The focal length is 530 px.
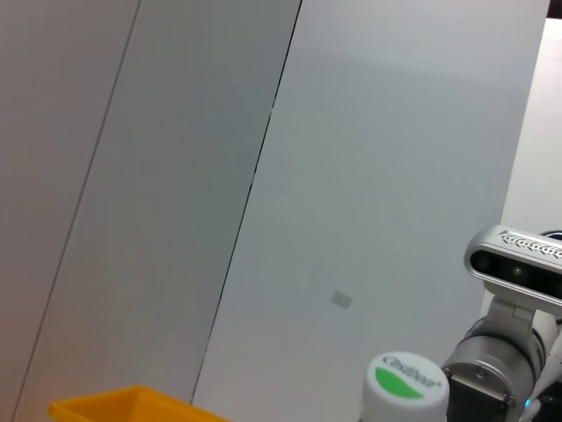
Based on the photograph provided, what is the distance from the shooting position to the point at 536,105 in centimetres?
287.3

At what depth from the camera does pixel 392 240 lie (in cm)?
84.5

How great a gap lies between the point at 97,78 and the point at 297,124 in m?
0.452

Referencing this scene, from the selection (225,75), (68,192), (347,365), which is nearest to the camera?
(68,192)

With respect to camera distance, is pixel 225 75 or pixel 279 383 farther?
pixel 279 383

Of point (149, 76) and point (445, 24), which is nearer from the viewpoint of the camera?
point (149, 76)

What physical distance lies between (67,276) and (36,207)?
0.290ft

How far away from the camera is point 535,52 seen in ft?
2.768

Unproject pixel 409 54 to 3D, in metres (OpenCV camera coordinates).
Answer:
(0.210, -0.256, 0.887)

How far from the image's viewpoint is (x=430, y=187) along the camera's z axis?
84.5 cm

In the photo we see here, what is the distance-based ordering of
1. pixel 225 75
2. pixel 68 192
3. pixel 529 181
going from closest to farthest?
pixel 68 192 < pixel 225 75 < pixel 529 181

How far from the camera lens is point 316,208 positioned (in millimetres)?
881

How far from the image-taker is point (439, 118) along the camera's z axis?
2.818ft

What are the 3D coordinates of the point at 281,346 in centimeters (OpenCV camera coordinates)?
(0.1, 21.8, 85.7)

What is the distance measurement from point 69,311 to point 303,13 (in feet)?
2.134

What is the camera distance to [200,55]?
670 millimetres

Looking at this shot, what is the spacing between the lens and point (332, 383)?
83.1 centimetres

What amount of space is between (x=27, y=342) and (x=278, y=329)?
43.9 cm

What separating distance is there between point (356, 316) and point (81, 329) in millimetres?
429

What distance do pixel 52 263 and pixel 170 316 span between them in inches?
10.41

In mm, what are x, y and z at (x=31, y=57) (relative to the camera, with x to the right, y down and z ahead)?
(-200, -123, 432)

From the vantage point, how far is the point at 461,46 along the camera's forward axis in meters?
0.869

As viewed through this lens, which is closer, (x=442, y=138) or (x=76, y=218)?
(x=76, y=218)
